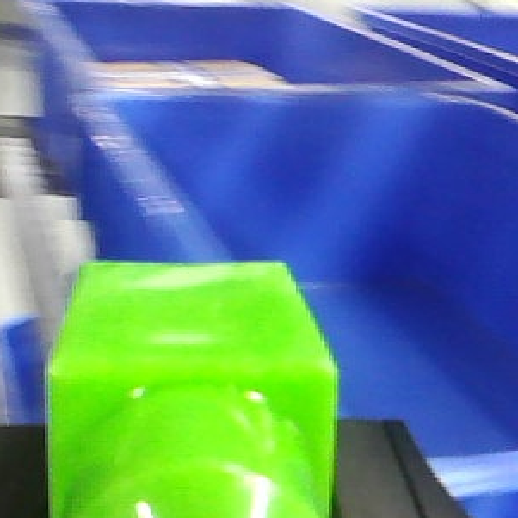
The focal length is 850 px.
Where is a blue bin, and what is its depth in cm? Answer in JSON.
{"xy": [320, 55], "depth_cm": 100.4}
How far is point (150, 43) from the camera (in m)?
1.10
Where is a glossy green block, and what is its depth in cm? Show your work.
Pixel: (195, 377)
Edges: (50, 475), (333, 475)
Apparent span = 333 - 50 = 283 px
Physical span ≈ 3.0 cm
Distance from the camera = focal length · physical span / apparent span = 850 · 3.0 / 283 = 9.0 cm
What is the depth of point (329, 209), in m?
0.68
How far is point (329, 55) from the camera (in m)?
0.98
